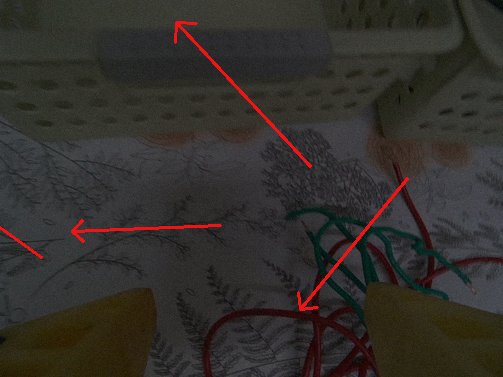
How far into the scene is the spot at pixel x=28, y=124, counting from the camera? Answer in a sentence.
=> Along the camera's viewing axis, the spot at pixel x=28, y=124 is 5.7 inches out.
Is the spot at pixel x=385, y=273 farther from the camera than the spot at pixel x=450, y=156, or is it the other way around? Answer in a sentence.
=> As for the spot at pixel x=385, y=273 and the spot at pixel x=450, y=156, the farther away is the spot at pixel x=450, y=156.
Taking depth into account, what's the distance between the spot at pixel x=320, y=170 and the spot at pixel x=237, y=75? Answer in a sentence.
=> The actual distance between the spot at pixel x=320, y=170 and the spot at pixel x=237, y=75 is close to 3.7 inches.
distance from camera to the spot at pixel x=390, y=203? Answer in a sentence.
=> The image puts the spot at pixel x=390, y=203 at a depth of 7.3 inches.
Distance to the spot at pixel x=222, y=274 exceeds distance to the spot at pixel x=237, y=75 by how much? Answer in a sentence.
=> The camera's distance to the spot at pixel x=222, y=274 is greater than its distance to the spot at pixel x=237, y=75 by 1.9 inches.
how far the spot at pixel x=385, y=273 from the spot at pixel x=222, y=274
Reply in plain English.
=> Straight-line distance, the spot at pixel x=385, y=273 to the spot at pixel x=222, y=274: 3.6 inches.
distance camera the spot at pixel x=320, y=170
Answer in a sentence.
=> The spot at pixel x=320, y=170 is at a depth of 7.3 inches.
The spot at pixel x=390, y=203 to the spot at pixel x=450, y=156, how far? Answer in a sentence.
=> The distance of the spot at pixel x=390, y=203 from the spot at pixel x=450, y=156 is about 2.4 inches.
